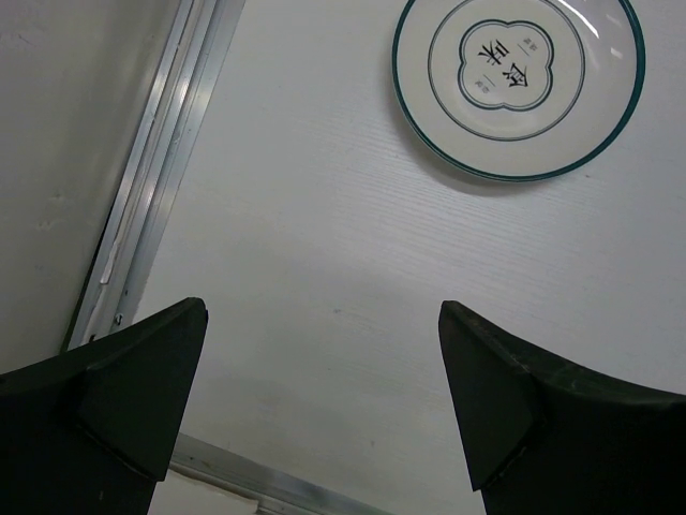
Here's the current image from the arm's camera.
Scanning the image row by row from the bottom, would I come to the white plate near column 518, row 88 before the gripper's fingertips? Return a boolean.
false
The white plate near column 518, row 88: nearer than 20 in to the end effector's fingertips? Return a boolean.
true
